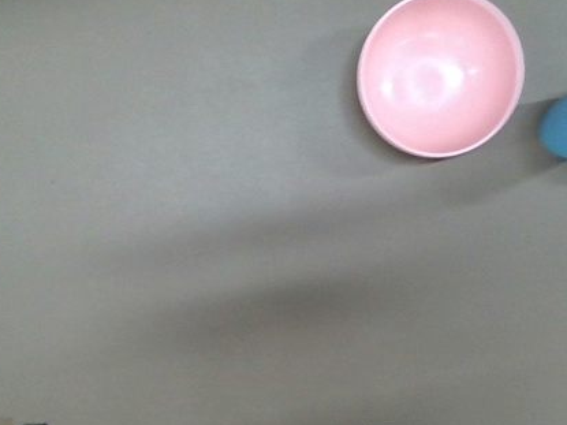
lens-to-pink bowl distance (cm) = 49.7
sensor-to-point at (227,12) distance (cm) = 50.2
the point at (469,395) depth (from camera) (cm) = 53.8
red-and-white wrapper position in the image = not in frame
